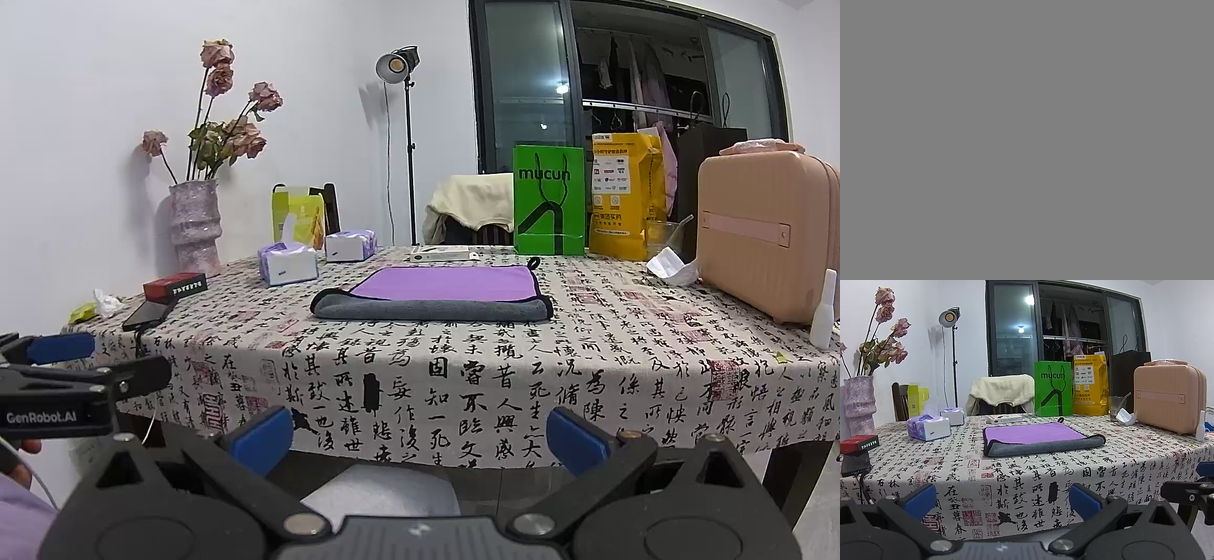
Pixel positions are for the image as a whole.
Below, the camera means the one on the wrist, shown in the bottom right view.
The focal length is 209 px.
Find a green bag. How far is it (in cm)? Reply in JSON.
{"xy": [1053, 389], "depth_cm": 94.6}
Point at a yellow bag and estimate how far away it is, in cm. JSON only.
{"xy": [1089, 386], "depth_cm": 93.4}
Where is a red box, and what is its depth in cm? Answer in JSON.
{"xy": [857, 444], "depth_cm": 46.6}
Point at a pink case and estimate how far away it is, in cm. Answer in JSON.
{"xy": [1170, 398], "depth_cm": 52.2}
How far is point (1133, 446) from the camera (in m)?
0.448
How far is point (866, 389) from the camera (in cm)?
61.9
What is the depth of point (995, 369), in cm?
237.7
